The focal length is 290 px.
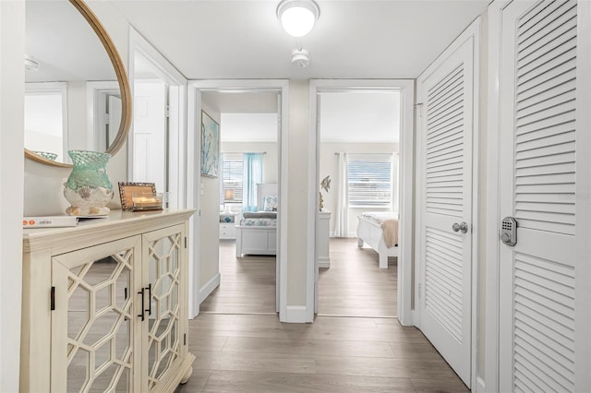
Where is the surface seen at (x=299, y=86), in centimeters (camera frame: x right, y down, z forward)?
(4, -98, 261)

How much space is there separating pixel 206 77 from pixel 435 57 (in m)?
1.87

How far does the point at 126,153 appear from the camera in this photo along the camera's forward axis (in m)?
1.79

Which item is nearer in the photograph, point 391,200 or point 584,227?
point 584,227

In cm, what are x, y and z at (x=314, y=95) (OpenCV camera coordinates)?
(17, -89, 259)

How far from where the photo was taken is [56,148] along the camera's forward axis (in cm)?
126

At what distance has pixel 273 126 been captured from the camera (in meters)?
5.86

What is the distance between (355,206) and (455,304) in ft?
18.6

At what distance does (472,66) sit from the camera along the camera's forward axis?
1719 millimetres

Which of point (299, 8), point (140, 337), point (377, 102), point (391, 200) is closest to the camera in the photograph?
point (140, 337)

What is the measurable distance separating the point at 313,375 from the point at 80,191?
5.33 ft

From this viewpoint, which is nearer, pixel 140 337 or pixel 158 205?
pixel 140 337

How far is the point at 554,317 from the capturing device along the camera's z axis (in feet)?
3.77

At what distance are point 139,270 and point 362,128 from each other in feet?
17.6

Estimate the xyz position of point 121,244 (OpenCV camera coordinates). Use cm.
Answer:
(-64, 18, 109)

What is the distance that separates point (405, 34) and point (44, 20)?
6.12 feet

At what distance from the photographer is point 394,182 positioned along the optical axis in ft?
24.4

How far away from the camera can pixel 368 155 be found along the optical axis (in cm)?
747

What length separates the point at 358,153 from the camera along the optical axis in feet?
24.5

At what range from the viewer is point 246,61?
89.2 inches

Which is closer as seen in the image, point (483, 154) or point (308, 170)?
point (483, 154)

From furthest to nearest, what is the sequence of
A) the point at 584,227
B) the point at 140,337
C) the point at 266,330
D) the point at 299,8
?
the point at 266,330 > the point at 299,8 > the point at 140,337 > the point at 584,227

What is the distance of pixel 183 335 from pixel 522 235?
177 centimetres
